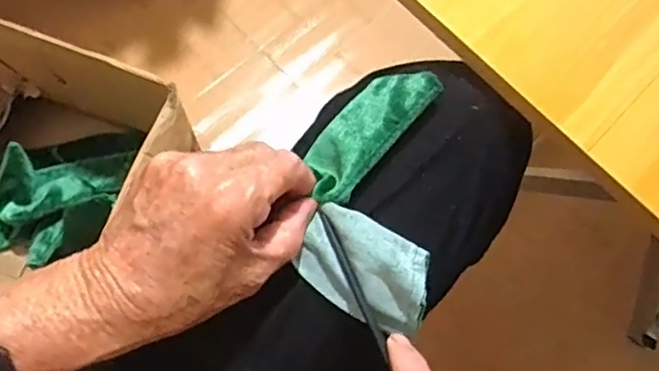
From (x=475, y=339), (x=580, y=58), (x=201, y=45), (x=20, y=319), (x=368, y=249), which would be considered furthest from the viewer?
(x=201, y=45)

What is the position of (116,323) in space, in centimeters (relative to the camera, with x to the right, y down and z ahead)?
(-9.7, 6.3, 26.6)

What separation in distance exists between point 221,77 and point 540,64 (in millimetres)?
633

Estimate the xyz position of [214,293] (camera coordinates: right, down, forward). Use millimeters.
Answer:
(-54, 51, 276)

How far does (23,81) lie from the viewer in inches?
28.95

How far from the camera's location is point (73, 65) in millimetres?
720

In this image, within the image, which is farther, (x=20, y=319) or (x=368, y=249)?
(x=368, y=249)

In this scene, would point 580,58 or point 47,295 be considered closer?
point 47,295

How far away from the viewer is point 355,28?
948 millimetres

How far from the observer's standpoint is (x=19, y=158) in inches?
29.90

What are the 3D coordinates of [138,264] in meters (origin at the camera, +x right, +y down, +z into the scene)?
(-0.087, 0.036, 0.266)

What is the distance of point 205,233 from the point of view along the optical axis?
26.3cm

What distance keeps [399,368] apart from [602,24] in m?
0.25

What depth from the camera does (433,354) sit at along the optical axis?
2.638ft

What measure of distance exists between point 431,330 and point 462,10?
0.55m

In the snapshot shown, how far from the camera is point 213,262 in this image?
0.877ft

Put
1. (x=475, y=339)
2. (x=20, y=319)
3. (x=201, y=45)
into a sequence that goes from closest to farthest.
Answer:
(x=20, y=319) → (x=475, y=339) → (x=201, y=45)

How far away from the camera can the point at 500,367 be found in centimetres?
82.6

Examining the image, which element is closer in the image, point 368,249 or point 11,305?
point 11,305

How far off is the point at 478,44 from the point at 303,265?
6.73 inches

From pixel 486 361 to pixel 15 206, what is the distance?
66.7cm

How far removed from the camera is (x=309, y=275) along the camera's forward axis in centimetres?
32.7

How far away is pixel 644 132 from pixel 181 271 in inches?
10.87
